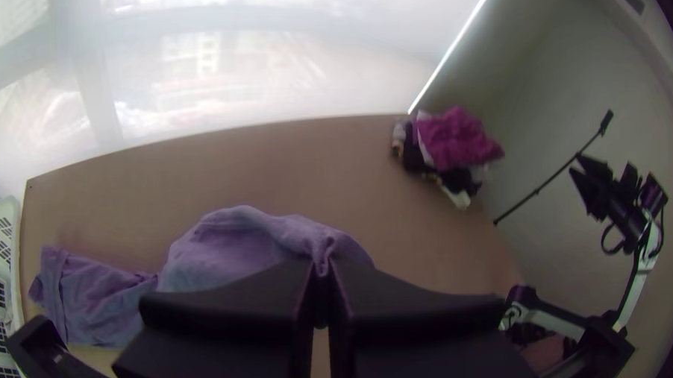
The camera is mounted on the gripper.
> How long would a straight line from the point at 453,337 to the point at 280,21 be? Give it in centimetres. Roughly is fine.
About 73 centimetres.
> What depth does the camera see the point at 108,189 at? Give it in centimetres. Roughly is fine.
About 35 centimetres.
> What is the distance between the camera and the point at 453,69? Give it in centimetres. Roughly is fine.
About 100 centimetres.
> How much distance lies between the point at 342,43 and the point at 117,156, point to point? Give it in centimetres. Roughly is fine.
About 71 centimetres.
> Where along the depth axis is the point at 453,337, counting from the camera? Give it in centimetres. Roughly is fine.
About 4 centimetres.
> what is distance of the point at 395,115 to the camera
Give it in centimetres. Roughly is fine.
About 84 centimetres.
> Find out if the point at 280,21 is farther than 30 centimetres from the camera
Yes.
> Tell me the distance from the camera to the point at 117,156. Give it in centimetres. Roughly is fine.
About 39 centimetres.
